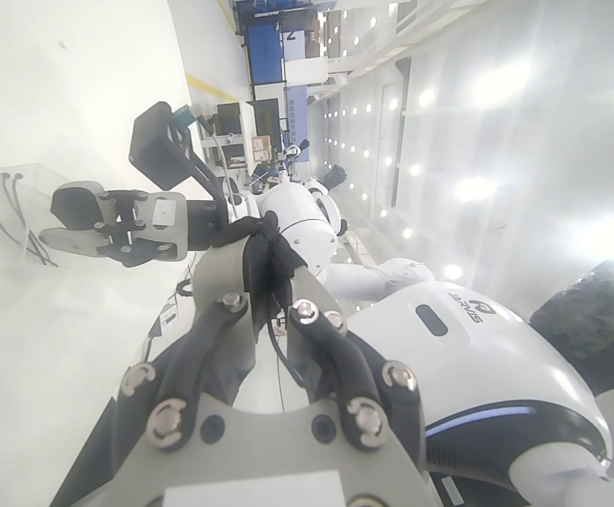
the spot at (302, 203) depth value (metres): 0.3
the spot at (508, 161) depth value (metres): 4.2
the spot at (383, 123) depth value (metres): 6.3
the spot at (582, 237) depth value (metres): 3.6
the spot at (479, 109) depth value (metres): 4.4
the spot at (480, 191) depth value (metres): 4.6
